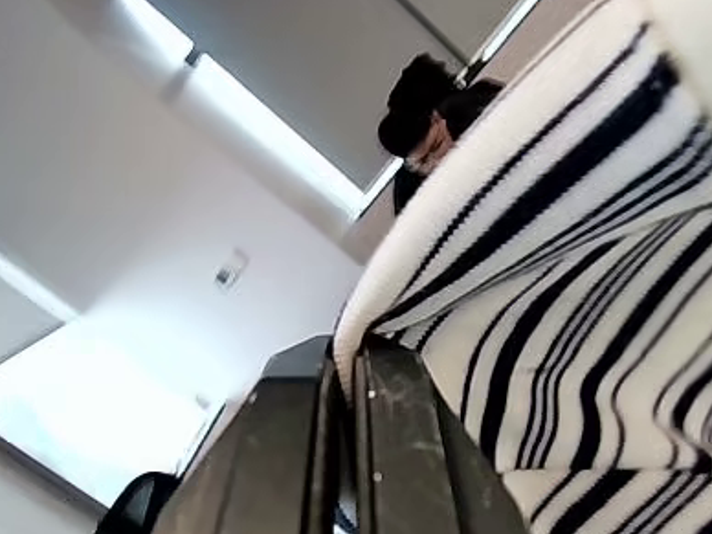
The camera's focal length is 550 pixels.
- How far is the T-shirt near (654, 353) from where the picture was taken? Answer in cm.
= 13.2
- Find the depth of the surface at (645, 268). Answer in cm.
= 12.2
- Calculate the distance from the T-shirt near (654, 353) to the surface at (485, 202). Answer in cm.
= 8.4
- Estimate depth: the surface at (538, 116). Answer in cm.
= 7.1
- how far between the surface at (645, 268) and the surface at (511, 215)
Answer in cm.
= 6.4
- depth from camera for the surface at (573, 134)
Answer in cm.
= 7.1
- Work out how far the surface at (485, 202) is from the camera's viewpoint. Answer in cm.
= 7.5
